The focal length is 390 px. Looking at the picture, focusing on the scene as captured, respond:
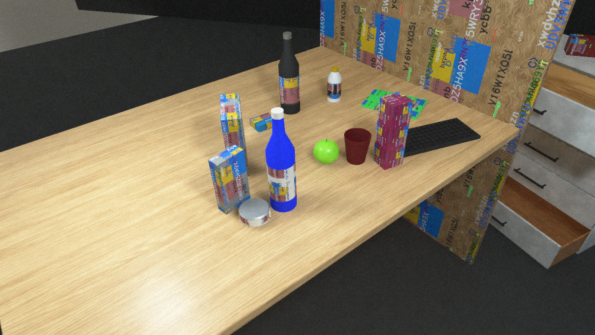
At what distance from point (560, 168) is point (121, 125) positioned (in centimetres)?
191.8

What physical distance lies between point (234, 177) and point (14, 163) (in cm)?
82.3

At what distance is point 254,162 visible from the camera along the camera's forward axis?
1267mm

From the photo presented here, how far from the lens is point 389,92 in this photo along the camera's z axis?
160.1cm

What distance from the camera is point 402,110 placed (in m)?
1.10

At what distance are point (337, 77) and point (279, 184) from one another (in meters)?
0.66

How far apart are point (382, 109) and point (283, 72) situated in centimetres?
43.8

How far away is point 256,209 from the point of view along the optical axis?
3.429 feet

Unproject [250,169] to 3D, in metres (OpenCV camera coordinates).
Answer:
(-0.151, 0.007, 1.237)

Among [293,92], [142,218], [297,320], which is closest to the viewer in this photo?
[142,218]

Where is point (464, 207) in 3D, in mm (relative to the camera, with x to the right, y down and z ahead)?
(738, 175, 1722)

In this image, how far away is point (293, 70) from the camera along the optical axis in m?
1.39

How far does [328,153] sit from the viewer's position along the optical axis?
119.9 cm

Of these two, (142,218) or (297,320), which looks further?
(297,320)

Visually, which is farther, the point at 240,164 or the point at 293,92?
the point at 293,92

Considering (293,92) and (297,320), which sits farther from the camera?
(297,320)

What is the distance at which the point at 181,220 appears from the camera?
1.07 meters

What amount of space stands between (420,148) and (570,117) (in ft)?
2.07

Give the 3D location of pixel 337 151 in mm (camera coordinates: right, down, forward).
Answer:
(123, -51, 1213)

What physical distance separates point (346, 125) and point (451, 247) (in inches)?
35.77

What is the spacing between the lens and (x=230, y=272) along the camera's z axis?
92.8cm

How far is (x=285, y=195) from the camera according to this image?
104.6 cm

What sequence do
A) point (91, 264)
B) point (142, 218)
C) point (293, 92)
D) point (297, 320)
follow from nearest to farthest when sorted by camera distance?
point (91, 264) < point (142, 218) < point (293, 92) < point (297, 320)
